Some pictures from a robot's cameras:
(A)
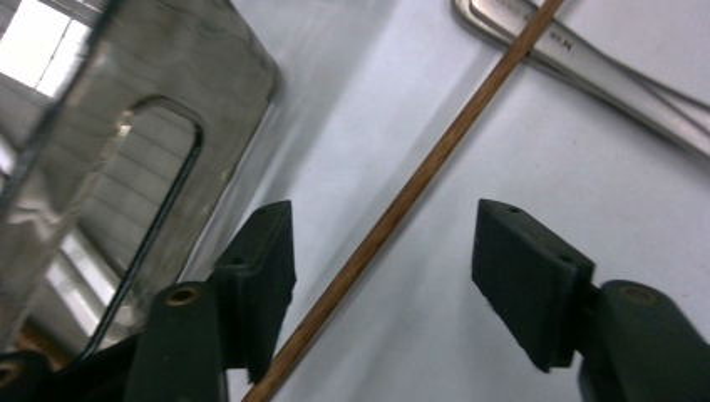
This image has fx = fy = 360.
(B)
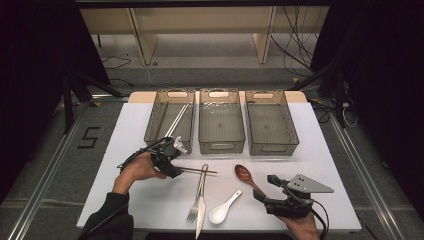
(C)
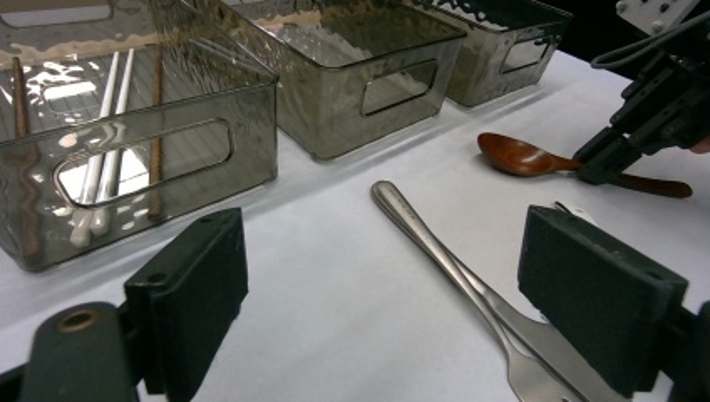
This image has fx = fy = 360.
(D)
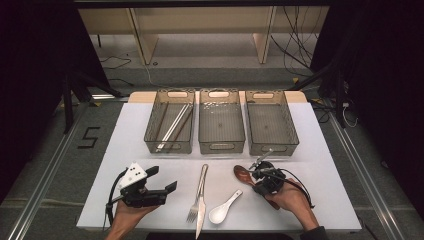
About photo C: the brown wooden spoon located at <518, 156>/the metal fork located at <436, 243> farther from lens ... The brown wooden spoon
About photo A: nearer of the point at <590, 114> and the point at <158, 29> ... The point at <158, 29>
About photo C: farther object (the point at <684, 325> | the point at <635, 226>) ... The point at <635, 226>
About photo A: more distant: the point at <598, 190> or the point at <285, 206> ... The point at <598, 190>
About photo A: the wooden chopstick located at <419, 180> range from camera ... 13.3 centimeters
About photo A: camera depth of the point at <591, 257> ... 12.4 centimeters
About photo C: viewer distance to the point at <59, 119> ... 27.7 centimeters
